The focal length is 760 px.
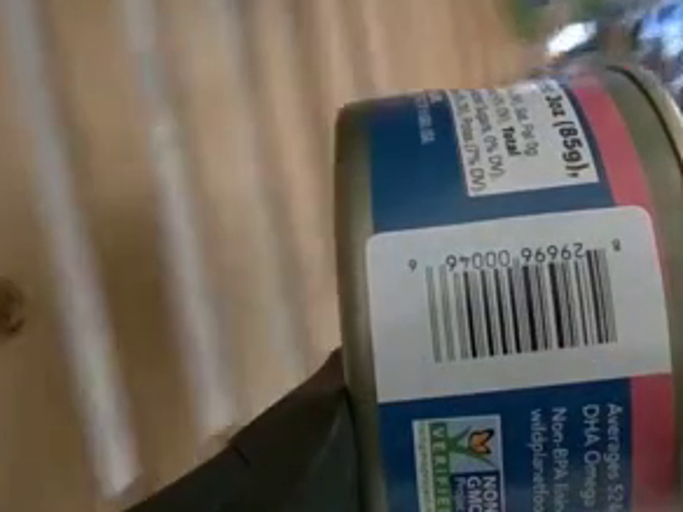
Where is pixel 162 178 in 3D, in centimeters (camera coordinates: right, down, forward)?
(-3.2, -1.4, 14.6)

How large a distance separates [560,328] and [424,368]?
15 mm

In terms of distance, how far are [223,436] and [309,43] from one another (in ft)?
0.326

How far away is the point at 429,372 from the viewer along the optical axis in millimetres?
80

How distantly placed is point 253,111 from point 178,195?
0.032 m

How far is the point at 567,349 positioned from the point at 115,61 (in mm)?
97

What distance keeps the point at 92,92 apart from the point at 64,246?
0.088ft

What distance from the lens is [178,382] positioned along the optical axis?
144 mm

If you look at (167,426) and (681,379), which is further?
(167,426)

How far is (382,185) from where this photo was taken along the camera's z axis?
3.48 inches

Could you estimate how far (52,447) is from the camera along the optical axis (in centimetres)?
12.0

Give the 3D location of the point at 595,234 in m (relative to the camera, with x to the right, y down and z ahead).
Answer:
(0.028, -0.002, 0.080)

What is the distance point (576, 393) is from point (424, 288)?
0.065 feet

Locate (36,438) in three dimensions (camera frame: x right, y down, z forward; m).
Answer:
(-0.044, 0.027, 0.118)

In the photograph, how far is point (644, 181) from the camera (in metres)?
0.082

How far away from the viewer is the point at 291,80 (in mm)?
185

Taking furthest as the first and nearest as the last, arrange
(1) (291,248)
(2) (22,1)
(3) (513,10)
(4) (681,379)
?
(3) (513,10)
(1) (291,248)
(2) (22,1)
(4) (681,379)

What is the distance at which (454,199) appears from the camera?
0.085m

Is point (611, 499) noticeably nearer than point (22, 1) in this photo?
Yes

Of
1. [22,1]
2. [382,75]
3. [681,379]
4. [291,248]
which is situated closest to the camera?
[681,379]

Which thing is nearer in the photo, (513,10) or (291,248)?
(291,248)

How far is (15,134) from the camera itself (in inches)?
4.73

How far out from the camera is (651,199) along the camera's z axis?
81 mm
